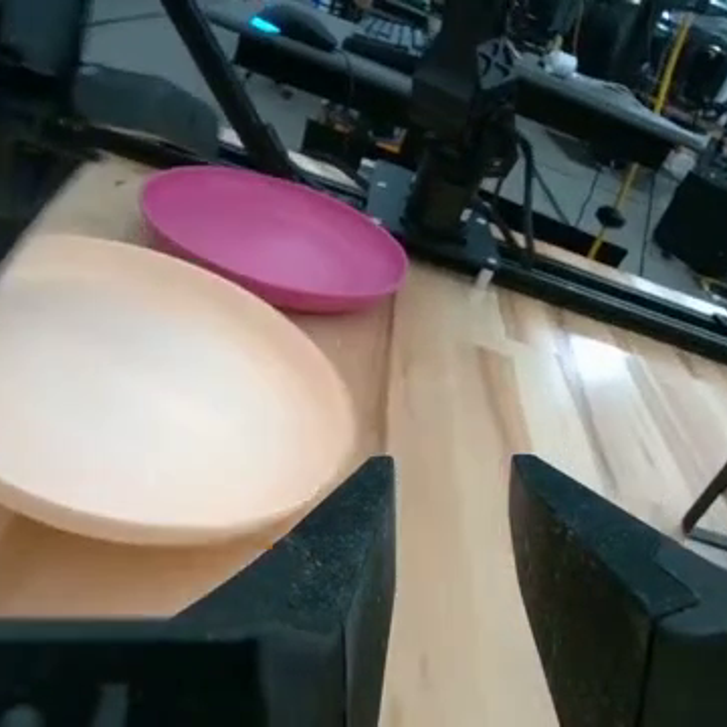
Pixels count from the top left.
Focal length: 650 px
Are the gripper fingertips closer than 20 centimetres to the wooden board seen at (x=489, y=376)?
No.
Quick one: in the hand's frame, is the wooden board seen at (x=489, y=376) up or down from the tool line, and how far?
Down by 10.7 centimetres.
